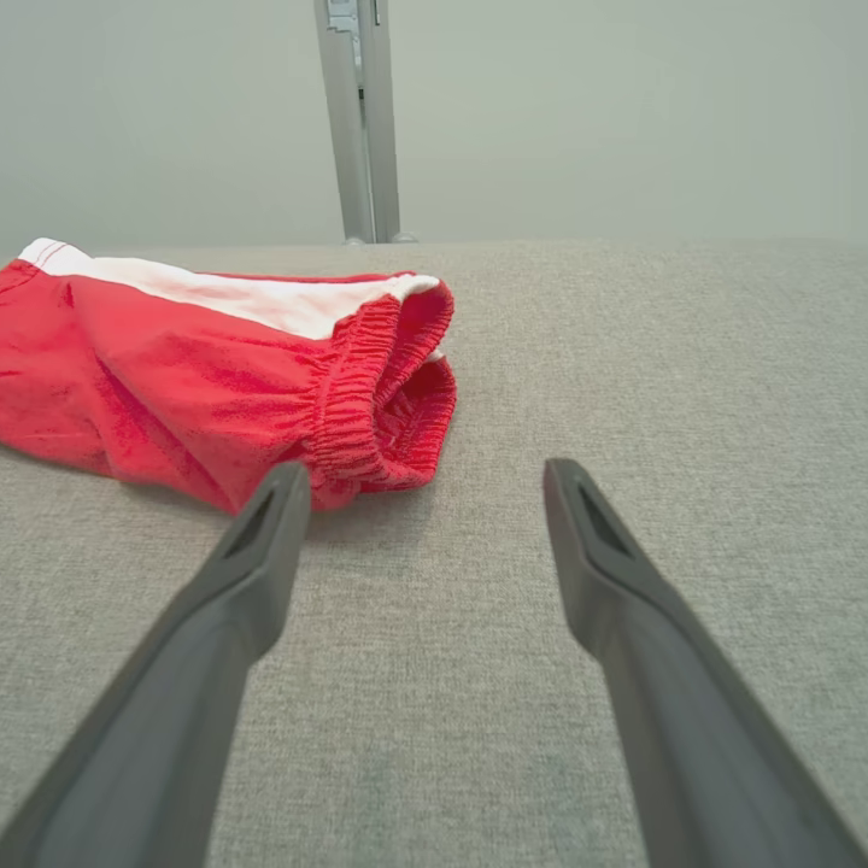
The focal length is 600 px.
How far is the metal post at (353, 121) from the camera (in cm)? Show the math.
Physical span ≈ 6.1 cm
Endpoints: (329, 124), (393, 117)
Span in pixels = sqrt((393 - 329)^2 + (124 - 117)^2) = 64 px
Distance = focal length * physical span / span in pixels = 600 * 6.1 / 64 = 57.2 cm
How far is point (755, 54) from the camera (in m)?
0.55
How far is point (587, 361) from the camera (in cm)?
28.6
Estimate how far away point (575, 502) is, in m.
0.10
